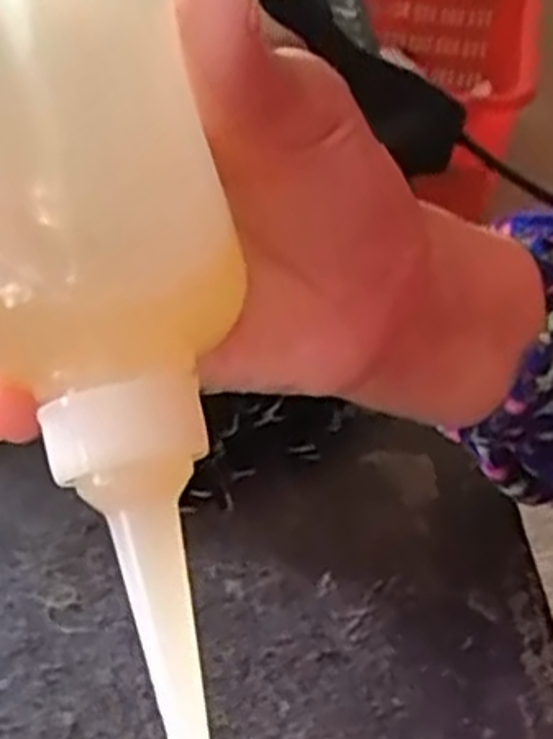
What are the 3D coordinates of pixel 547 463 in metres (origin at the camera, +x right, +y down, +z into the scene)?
(0.084, 0.030, 0.332)

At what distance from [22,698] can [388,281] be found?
0.172 metres

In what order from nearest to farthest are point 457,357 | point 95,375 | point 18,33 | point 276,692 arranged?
1. point 95,375
2. point 18,33
3. point 457,357
4. point 276,692

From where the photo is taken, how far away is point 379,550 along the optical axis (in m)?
0.375

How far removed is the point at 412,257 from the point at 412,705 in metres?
0.150

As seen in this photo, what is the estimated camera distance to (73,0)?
221 mm

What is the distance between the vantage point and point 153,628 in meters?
0.184

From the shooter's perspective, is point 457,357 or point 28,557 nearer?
point 457,357

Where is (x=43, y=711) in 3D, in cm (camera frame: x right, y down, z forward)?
(-7.1, 10.4, 31.5)

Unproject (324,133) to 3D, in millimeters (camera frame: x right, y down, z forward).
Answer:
(10, -48, 222)

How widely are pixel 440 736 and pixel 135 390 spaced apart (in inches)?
7.74

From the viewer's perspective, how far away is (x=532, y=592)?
37.0 centimetres

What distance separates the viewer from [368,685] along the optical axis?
0.332 meters

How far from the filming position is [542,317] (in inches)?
11.98

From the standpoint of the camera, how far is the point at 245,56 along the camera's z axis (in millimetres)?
184

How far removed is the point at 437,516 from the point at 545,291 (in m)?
0.118

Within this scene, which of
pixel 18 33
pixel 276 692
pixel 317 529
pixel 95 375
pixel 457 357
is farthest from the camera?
pixel 317 529

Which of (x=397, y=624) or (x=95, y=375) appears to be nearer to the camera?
(x=95, y=375)

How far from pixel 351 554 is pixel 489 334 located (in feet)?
0.373

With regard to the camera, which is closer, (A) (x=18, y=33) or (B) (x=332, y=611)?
(A) (x=18, y=33)

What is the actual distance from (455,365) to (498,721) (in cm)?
11.9

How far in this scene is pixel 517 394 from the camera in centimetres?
30.4

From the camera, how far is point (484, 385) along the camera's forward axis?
302 mm
